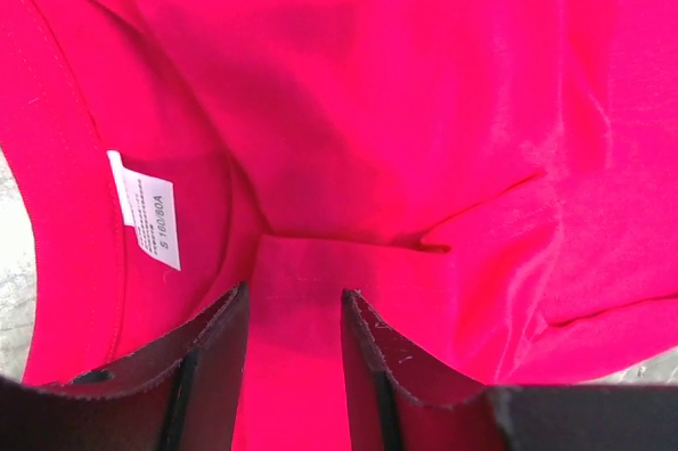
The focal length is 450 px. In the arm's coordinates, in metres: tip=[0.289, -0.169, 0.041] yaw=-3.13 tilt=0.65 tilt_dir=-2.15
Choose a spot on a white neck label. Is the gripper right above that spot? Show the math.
White neck label: pixel (145, 196)
Going straight down, the gripper lands at: (275, 274)
Error right in the image ~ -0.043 m
Error up in the image ~ 0.039 m
Image right, in the arm's axes = (cos(yaw), sin(yaw)) = (cos(-3.13), sin(-3.13)) = (-1.000, -0.012)
Image up, in the arm's axes = (-sin(yaw), cos(yaw)) = (0.012, -1.000)
Move = error right * image right + error up * image up = -0.043 * (-1.000, -0.012) + 0.039 * (0.012, -1.000) = (0.043, -0.038) m
New position = tip + move = (0.289, -0.169) + (0.043, -0.038) = (0.332, -0.207) m
Distance to move = sqrt(0.043**2 + (-0.038)**2) = 0.057 m
Lined up (within 0.02 m)? 0.057 >= 0.02, so no
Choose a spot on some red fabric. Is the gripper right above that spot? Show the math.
Red fabric: pixel (443, 144)
Going straight down, the gripper lands at: (275, 274)
Error right in the image ~ 0.067 m
Error up in the image ~ 0.046 m
Image right, in the arm's axes = (cos(yaw), sin(yaw)) = (cos(-3.13), sin(-3.13)) = (-1.000, -0.012)
Image up, in the arm's axes = (-sin(yaw), cos(yaw)) = (0.012, -1.000)
Move = error right * image right + error up * image up = 0.067 * (-1.000, -0.012) + 0.046 * (0.012, -1.000) = (-0.066, -0.047) m
New position = tip + move = (0.289, -0.169) + (-0.066, -0.047) = (0.223, -0.216) m
Distance to move = sqrt((-0.066)**2 + (-0.047)**2) = 0.081 m
Lined up (within 0.02 m)? 0.081 >= 0.02, so no
